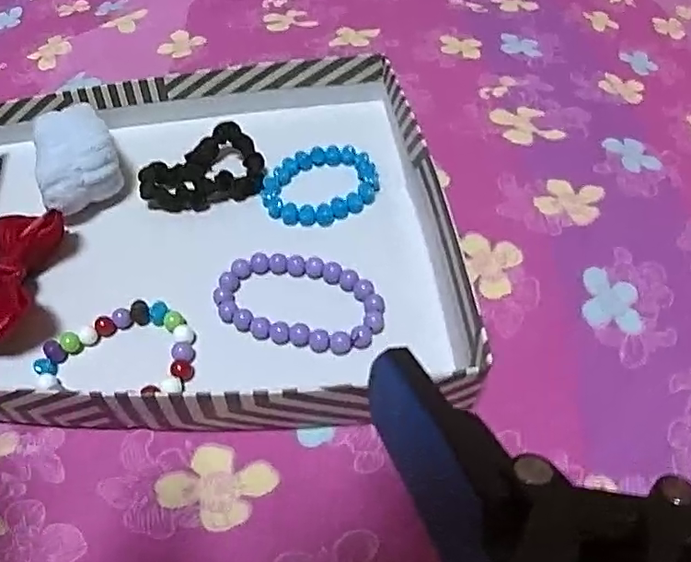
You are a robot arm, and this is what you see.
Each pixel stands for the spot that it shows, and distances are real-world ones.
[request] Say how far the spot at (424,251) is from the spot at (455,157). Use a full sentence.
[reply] Measured point to point, the spot at (424,251) and the spot at (455,157) are 8.1 cm apart.
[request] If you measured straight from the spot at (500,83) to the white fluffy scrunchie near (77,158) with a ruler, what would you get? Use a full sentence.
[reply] Measured point to point, the spot at (500,83) and the white fluffy scrunchie near (77,158) are 29.4 cm apart.
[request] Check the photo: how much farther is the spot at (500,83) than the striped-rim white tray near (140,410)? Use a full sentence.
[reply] Relative to the striped-rim white tray near (140,410), the spot at (500,83) is further back by 18.3 cm.
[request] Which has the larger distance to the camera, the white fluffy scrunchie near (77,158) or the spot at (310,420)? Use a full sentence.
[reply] Of the white fluffy scrunchie near (77,158) and the spot at (310,420), the more remote from the camera is the white fluffy scrunchie near (77,158).
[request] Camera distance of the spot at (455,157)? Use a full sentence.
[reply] The estimated depth of the spot at (455,157) from the camera is 33.2 cm.
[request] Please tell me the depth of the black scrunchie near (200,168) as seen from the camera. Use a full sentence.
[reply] The black scrunchie near (200,168) lies at roughly 31.5 cm from the camera.
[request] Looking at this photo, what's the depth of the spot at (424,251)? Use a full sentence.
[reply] The z-distance from the camera to the spot at (424,251) is 28.2 cm.
